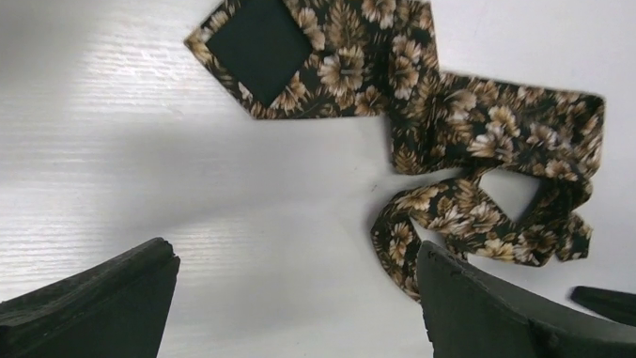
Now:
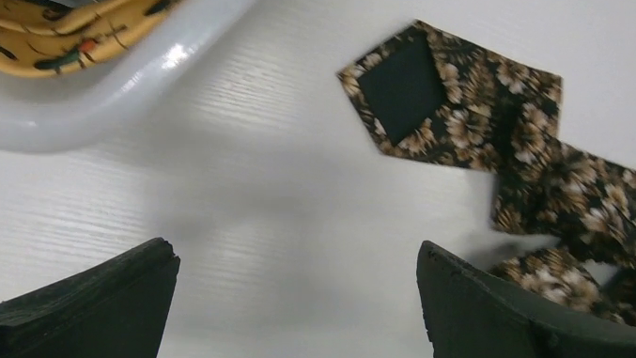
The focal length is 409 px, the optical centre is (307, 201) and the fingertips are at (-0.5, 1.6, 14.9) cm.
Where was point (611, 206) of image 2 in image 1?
[497, 129]
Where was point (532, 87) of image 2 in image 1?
[401, 18]
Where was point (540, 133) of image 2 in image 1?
[413, 66]
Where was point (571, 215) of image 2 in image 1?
[458, 146]
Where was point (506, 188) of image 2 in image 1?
[396, 129]
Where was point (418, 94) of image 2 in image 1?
[279, 48]
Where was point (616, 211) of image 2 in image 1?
[504, 133]
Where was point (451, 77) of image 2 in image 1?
[310, 23]
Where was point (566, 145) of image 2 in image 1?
[446, 72]
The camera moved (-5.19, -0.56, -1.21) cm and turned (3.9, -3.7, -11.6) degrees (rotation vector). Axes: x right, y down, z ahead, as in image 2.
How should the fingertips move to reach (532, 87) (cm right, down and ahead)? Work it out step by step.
Same point in image 1: (401, 18)
Lens distortion: small
Without the rotation = (401, 18) rotated by (-3.9, 3.7, 11.6) degrees = (458, 72)
Shift in x = 458 - 532 = -74 px
Pixels from centre = 458 - 307 = 151 px
Depth = (focal length * move right - pixels from centre * move ahead) / shift = (409 * (-5.19) - 151 * (-1.21)) / (-74) = (-2122.71 - (-182.71)) / (-74) = -1940 / (-74) = 26.2 cm
Right of the camera: about 14.6 cm
Down from the camera: about -7.3 cm
Offset = (right, down, depth) - fingertips = (14.6, -7.3, 26.2) - (-0.5, 1.6, 14.9) = (15.1, -8.9, 11.3) cm
Would closing now pinch that exact spot? no
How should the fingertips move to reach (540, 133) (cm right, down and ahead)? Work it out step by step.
Same point in image 1: (413, 66)
Lens distortion: small
Without the rotation = (413, 66) rotated by (-3.9, 3.7, 11.6) degrees = (462, 120)
Shift in x = 462 - 540 = -78 px
Pixels from centre = 462 - 307 = 155 px
Depth = (focal length * move right - pixels from centre * move ahead) / shift = (409 * (-5.19) - 155 * (-1.21)) / (-78) = (-2122.71 - (-187.55)) / (-78) = -1935.16 / (-78) = 24.8 cm
Right of the camera = (x - centre x) * depth / focal length = (540 - 307) * 24.8 / 409 = 14.1 cm
Down from the camera = (y - centre y) * depth / focal length = (133 - 201) * 24.8 / 409 = -4.1 cm
Offset = (right, down, depth) - fingertips = (14.1, -4.1, 24.8) - (-0.5, 1.6, 14.9) = (14.6, -5.7, 9.9) cm
Would closing now pinch that exact spot? no
